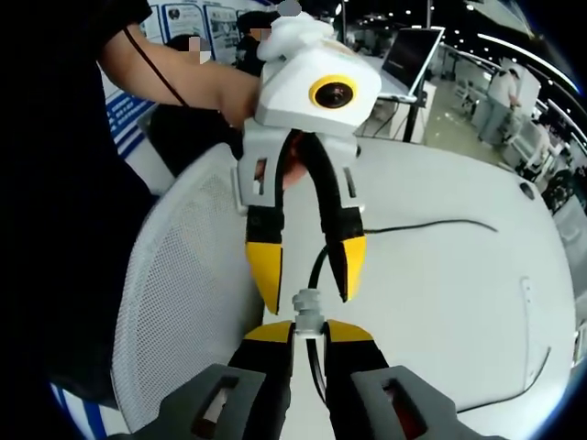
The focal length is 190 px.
Using depth, how far is the point at column 408, row 266 from the point at column 180, row 300?
=> 0.344 meters
From the camera, how far is the point at column 344, row 286?
=> 0.132 meters
In this picture, how far from the camera is the point at column 297, row 154?
=> 0.159 meters
The point at column 408, row 266: more than 0.13 meters from the lens or not? Yes or no?
=> yes
Tell me how much more distant the point at column 466, row 181 is than the point at column 204, row 236.
=> 0.139 meters
I want to know how far the point at column 180, row 300 is from the camera.
=> 0.201 meters
distance from camera to the point at column 403, row 319?
=> 0.237 meters
